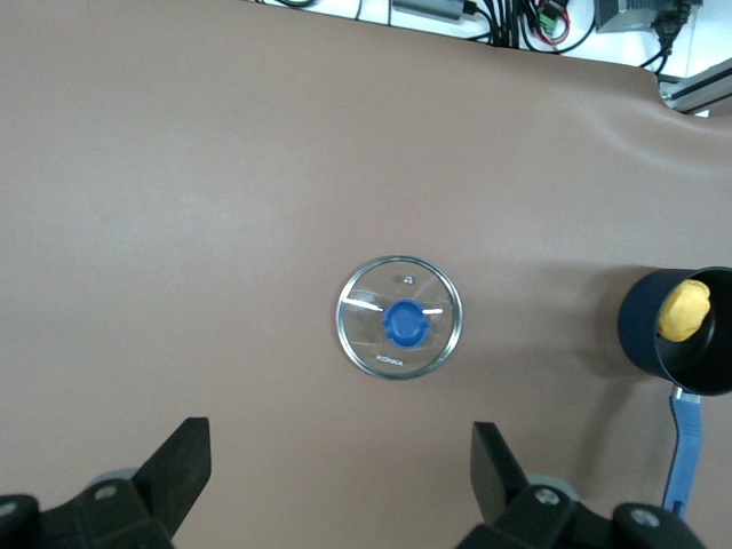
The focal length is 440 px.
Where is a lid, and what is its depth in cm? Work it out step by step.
Position in the image: (399, 318)
Edge pixels: (336, 317), (461, 317)
Apparent span = 461 − 336 = 125 px
Real span ≈ 17.3 cm
Distance = focal length × real span / apparent span = 440 × 17.3 / 125 = 60.9 cm
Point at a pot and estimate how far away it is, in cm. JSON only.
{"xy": [639, 343], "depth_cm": 59.3}
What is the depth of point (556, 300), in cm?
63.7
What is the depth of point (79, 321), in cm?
57.4
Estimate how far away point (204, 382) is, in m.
0.593
